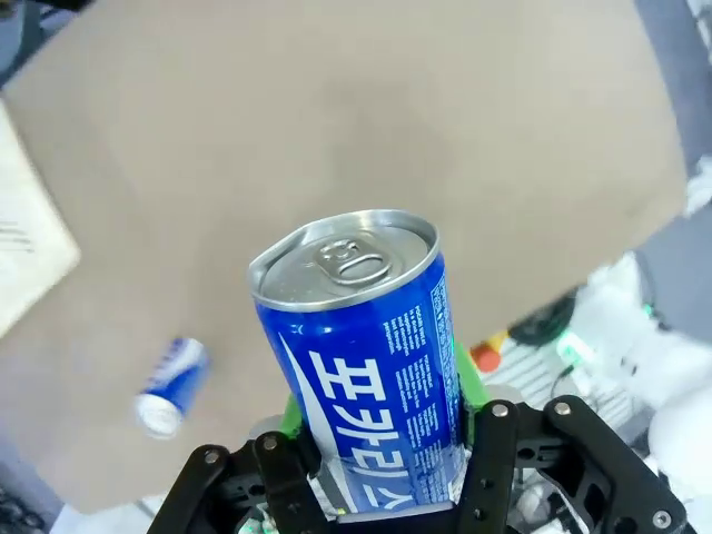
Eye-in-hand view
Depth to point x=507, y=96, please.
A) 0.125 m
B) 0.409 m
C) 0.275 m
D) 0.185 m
B)
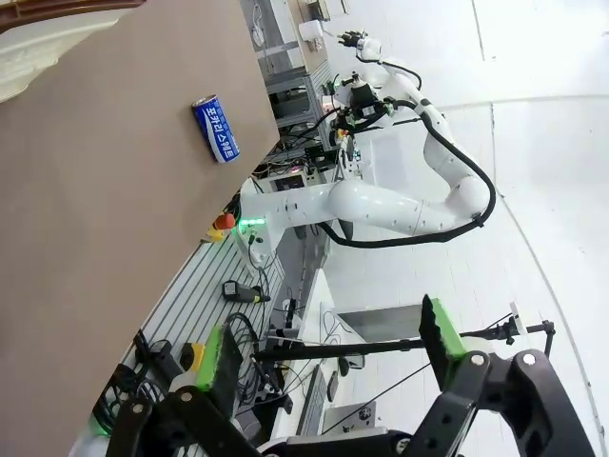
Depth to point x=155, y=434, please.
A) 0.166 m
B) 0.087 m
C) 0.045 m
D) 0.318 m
B)
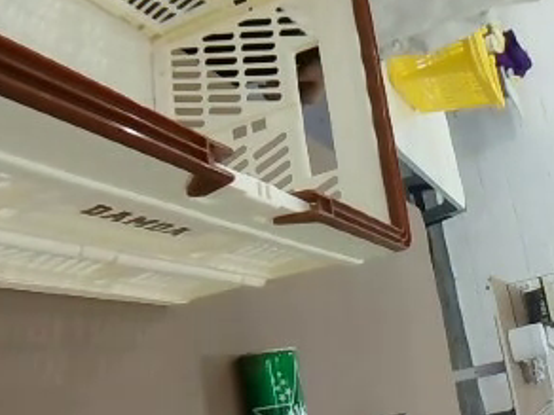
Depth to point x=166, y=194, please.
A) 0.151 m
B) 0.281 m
B)
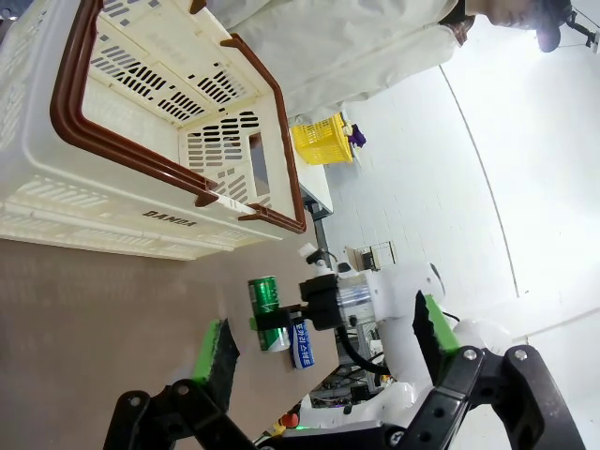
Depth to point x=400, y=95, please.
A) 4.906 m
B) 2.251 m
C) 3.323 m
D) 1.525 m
A)
